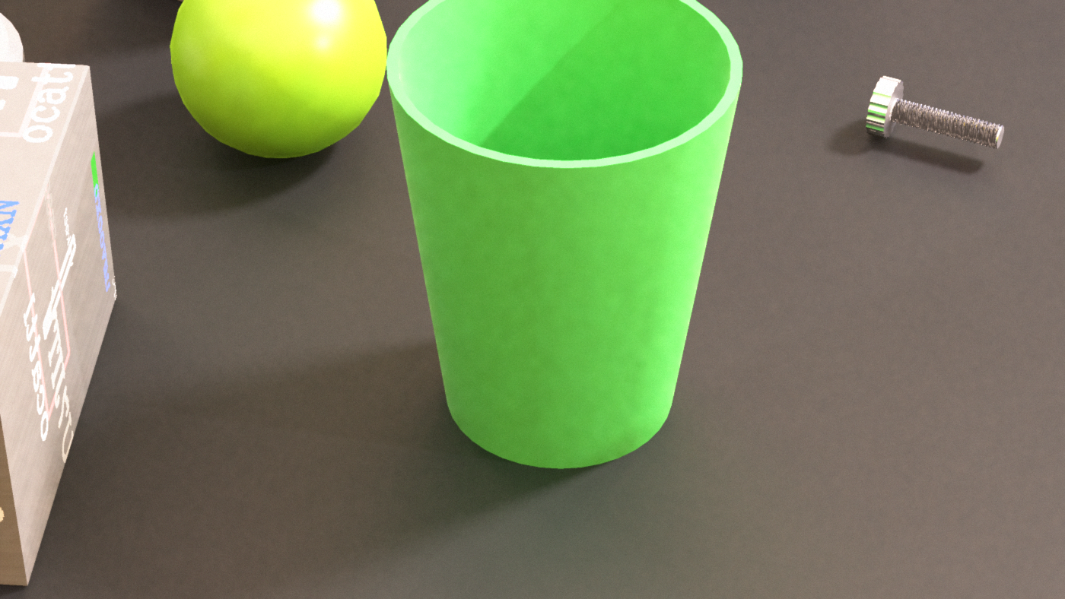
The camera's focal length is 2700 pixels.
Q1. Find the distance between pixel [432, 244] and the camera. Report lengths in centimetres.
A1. 70.7 cm

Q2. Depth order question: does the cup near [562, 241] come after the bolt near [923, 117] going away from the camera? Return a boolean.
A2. false

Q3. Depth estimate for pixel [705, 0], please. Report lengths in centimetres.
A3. 92.8 cm

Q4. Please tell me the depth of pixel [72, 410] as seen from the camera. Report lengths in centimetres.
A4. 74.9 cm

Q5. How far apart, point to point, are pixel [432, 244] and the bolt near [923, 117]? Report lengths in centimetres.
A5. 21.5 cm

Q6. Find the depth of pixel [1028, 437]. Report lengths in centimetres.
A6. 75.5 cm

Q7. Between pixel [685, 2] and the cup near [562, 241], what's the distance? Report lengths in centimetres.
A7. 8.3 cm

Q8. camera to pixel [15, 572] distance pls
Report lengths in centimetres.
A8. 70.4 cm

